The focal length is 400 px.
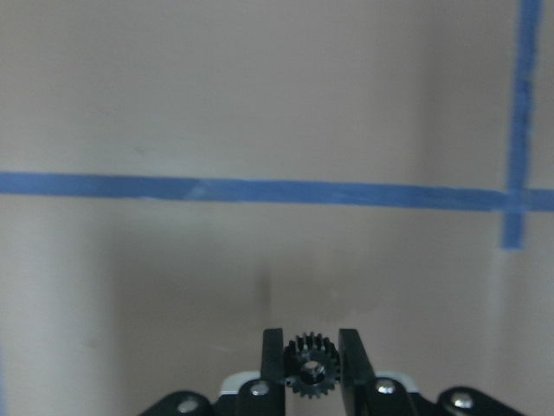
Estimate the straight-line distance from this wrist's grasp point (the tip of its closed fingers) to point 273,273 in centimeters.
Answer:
3.8

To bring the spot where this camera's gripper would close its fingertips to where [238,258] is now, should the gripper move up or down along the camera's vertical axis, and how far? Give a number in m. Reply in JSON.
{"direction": "up", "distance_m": 0.035}

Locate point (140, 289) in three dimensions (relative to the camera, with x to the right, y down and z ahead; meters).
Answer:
(-0.064, 0.037, 0.182)

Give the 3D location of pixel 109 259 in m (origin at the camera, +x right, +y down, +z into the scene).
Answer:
(-0.077, 0.023, 0.180)

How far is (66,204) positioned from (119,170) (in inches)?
1.13

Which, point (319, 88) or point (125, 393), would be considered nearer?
point (319, 88)

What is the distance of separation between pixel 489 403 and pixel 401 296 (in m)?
0.079

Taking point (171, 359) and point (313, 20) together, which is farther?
point (171, 359)

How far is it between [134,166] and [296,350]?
0.102 m

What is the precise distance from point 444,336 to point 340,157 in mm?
96

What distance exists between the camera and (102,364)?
0.613 ft

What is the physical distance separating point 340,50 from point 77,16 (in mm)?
110

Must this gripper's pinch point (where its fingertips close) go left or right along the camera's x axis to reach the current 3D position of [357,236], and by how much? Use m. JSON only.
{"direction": "right", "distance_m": 0.022}

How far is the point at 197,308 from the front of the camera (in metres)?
0.183

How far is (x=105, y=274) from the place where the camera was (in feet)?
0.593

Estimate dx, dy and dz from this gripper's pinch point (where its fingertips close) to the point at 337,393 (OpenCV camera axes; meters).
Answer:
(0.015, 0.030, 0.028)

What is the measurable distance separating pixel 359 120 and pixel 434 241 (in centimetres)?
6.3

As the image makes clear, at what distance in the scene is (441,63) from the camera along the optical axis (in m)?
0.167

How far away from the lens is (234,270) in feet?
0.592

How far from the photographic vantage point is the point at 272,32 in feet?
0.543

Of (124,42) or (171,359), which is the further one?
(171,359)

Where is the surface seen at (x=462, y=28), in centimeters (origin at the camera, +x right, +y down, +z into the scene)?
(7.5, -7.4, 16.5)

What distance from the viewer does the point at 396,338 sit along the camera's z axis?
18.4 cm

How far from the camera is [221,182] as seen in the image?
17.5 centimetres

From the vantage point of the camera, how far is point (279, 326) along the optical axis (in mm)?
184
